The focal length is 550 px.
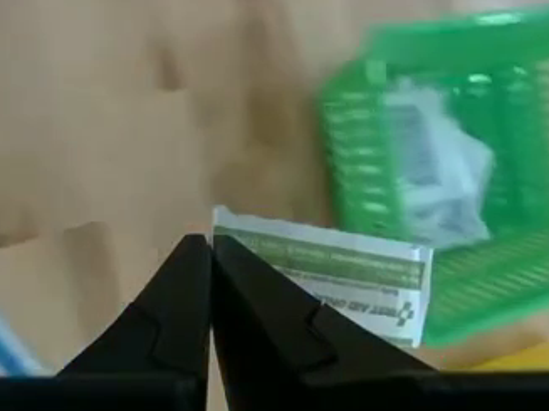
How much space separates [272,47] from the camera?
0.24m

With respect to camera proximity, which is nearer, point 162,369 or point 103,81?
point 162,369

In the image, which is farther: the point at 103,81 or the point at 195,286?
the point at 103,81

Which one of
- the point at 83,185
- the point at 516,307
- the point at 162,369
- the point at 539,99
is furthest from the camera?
the point at 539,99

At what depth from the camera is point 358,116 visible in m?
0.21

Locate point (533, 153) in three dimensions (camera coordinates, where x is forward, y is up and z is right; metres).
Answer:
(0.304, 0.027, 0.128)

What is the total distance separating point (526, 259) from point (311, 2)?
0.15 metres

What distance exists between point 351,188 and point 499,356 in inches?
5.19

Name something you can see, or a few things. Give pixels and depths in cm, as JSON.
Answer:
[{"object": "green bin", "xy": [507, 175], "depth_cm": 29.7}]

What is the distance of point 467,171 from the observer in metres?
0.26

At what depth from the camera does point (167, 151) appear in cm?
21.7

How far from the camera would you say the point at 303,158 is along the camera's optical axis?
0.806ft

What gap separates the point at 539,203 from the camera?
30.7cm

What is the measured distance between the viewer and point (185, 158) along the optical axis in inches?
8.68

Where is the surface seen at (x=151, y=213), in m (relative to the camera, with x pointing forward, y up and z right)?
(0.215, -0.003, -0.049)

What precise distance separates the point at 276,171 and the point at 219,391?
3.73 inches

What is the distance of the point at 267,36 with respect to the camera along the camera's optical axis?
9.30 inches
